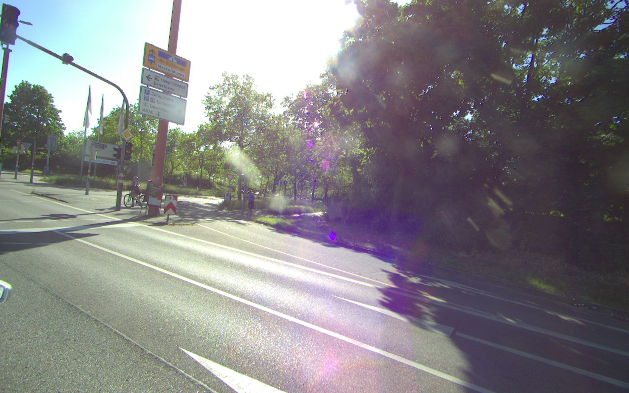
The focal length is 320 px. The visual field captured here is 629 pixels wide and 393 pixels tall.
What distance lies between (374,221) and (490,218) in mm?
5333

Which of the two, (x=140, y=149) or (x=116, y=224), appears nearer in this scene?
(x=116, y=224)

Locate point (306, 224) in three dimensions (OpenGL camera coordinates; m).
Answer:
(-0.60, -1.11, -19.79)

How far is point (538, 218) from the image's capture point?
45.2 feet

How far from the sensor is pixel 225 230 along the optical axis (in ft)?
43.9

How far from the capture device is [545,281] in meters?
9.67

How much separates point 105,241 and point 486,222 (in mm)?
12390

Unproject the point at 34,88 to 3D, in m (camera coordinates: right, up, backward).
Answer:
(-48.00, 19.10, -55.11)

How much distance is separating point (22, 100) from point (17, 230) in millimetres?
62823

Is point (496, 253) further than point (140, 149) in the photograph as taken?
No

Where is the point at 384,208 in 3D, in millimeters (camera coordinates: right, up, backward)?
(3617, -144, -17038)

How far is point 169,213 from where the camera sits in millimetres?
13103

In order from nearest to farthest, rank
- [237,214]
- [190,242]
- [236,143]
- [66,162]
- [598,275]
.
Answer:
[190,242] < [598,275] < [237,214] < [236,143] < [66,162]

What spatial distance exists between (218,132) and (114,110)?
620 inches

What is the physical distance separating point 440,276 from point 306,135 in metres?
24.1

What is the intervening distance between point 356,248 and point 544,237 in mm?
6807

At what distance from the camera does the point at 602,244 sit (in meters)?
10.7

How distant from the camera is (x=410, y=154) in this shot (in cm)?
1272

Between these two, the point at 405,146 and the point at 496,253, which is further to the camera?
the point at 405,146

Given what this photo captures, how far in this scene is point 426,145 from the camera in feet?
47.4

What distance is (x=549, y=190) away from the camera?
34.1 feet

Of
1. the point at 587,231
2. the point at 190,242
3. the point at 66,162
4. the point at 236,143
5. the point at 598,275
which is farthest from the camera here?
the point at 66,162

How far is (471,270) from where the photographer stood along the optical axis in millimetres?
10070
